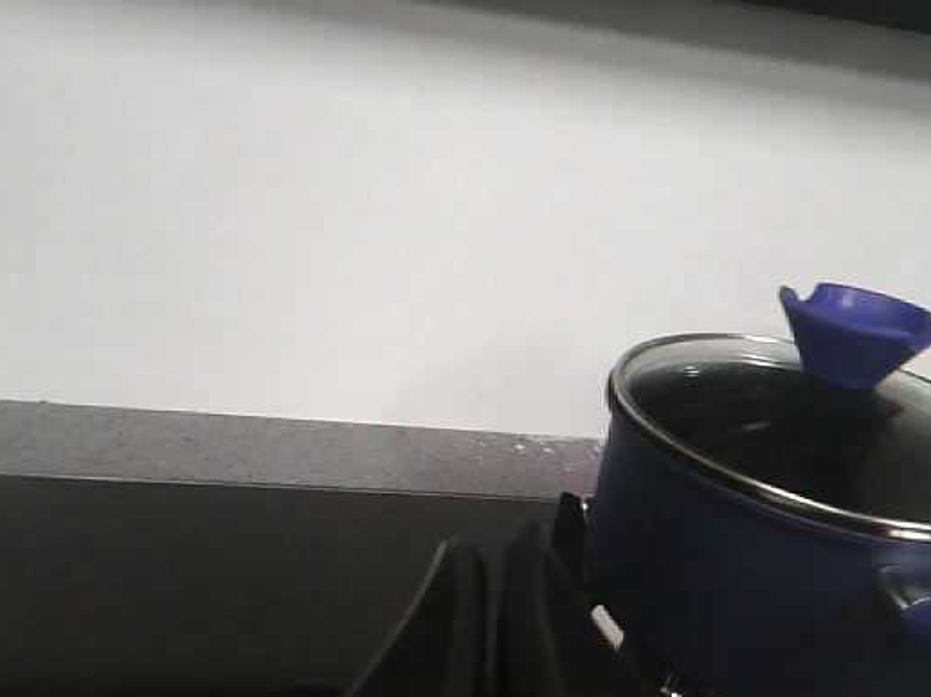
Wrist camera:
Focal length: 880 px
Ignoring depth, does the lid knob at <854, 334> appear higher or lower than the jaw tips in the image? Higher
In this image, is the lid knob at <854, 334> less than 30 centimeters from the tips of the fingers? Yes
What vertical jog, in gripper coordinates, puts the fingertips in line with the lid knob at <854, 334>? Down: 3.0 centimeters
